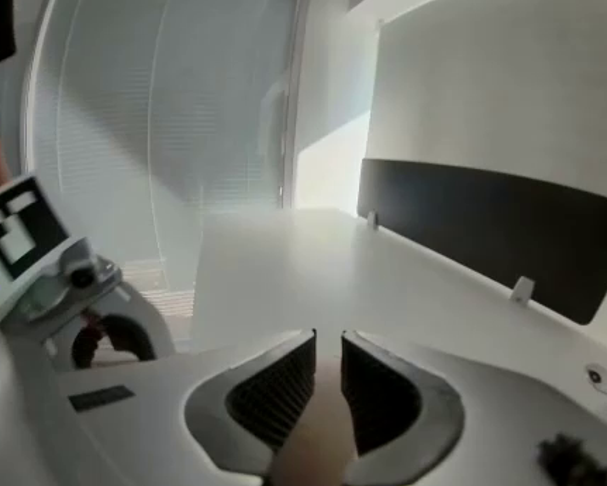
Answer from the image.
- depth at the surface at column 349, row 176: 100 centimeters
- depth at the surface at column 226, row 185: 86 centimeters
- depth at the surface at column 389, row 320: 32 centimeters
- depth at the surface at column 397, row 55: 64 centimeters
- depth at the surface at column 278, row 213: 90 centimeters
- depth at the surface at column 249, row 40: 63 centimeters
